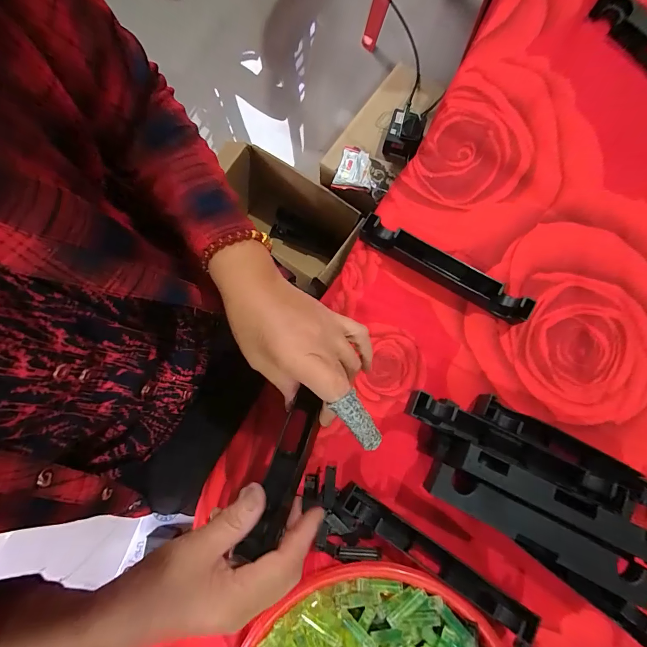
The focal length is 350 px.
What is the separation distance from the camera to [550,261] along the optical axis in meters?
0.396

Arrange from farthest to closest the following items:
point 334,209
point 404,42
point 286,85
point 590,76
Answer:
point 286,85, point 404,42, point 334,209, point 590,76

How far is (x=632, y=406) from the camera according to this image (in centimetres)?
36.5

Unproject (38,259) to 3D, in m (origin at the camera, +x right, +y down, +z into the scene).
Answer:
(-0.145, -0.033, 0.177)

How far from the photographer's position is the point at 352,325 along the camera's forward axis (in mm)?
304

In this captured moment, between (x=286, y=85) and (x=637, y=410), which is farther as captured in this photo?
(x=286, y=85)

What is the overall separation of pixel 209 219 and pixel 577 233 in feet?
1.331

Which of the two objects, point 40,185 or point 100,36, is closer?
point 40,185

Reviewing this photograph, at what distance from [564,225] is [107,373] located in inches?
19.59

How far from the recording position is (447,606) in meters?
0.309

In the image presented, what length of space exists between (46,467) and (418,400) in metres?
0.291

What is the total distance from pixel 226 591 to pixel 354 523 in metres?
0.154

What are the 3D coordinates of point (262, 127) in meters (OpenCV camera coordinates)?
(-0.310, -1.002, 1.772)

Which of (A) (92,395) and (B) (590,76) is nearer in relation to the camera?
(A) (92,395)

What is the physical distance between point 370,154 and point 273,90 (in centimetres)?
115.8

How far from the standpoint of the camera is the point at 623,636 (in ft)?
1.068

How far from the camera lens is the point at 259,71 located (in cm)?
154.4

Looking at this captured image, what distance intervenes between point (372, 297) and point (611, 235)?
286 mm

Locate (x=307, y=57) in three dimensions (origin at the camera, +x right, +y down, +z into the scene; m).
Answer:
(-0.063, -1.076, 1.401)

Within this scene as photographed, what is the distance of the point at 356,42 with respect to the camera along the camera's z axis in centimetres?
111.5

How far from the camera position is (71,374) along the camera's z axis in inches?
9.66

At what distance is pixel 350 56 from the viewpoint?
3.864 feet

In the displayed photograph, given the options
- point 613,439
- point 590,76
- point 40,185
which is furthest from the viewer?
point 590,76
